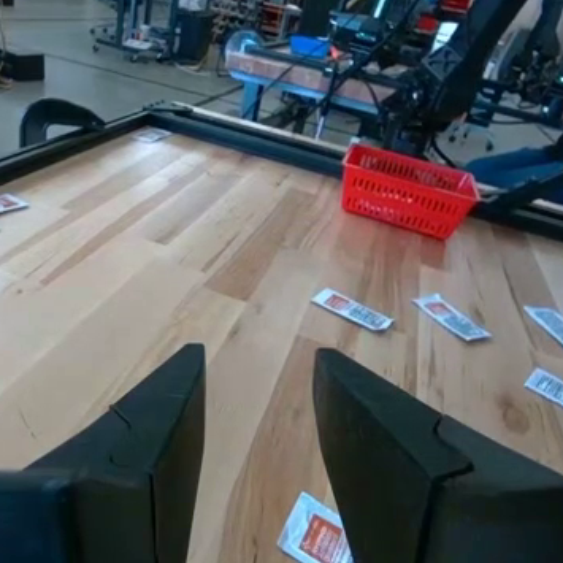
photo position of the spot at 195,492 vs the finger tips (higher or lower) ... Lower.
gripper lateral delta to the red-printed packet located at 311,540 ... Right by 31 mm.
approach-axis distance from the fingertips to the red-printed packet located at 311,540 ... 88 mm.
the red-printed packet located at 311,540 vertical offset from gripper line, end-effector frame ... Down by 138 mm.
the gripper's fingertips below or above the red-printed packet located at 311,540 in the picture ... Above.
